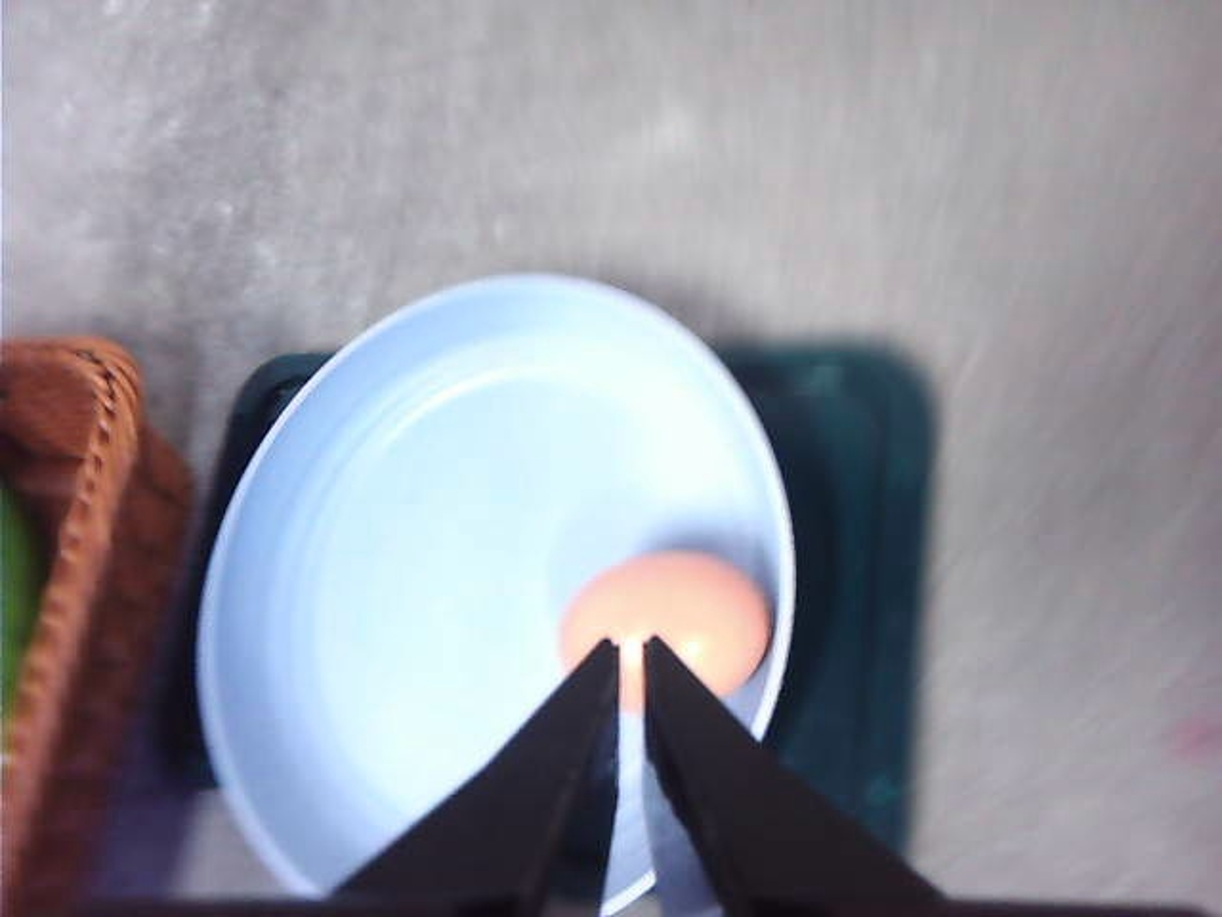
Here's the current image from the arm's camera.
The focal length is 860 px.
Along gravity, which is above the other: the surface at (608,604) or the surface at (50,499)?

surface at (608,604)

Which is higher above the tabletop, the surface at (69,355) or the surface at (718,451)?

surface at (69,355)

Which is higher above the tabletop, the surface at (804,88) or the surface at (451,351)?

surface at (451,351)

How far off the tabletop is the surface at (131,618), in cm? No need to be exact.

3

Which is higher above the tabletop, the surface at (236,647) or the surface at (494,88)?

surface at (236,647)

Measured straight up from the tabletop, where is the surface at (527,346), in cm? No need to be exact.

2

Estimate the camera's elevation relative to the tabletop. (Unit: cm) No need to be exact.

26

